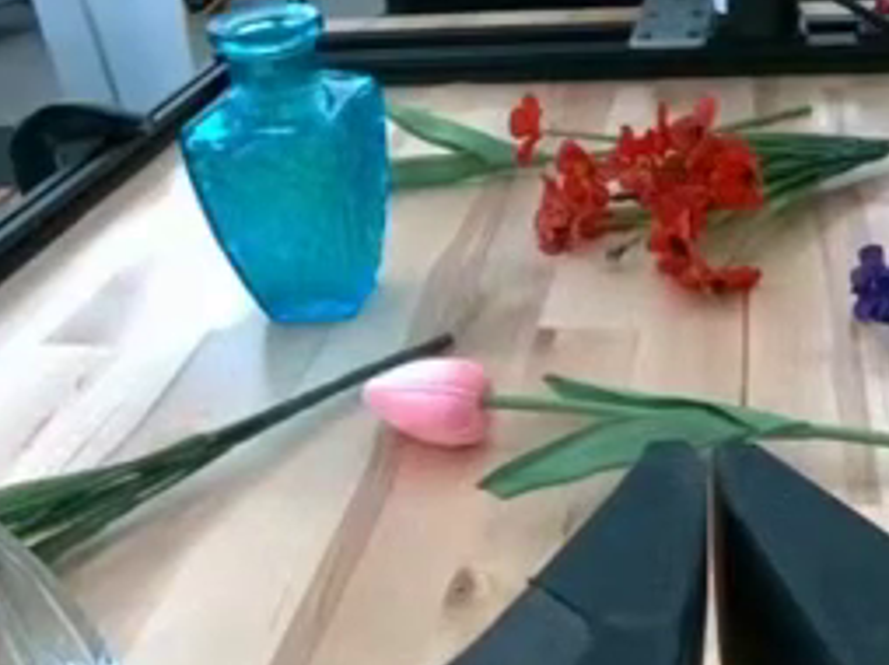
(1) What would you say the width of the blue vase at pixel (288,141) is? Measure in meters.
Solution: 0.080 m
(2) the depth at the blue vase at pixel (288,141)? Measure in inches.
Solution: 17.4 in
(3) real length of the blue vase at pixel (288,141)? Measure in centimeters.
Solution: 13.0 cm
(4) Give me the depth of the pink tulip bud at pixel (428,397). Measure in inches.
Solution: 15.2 in
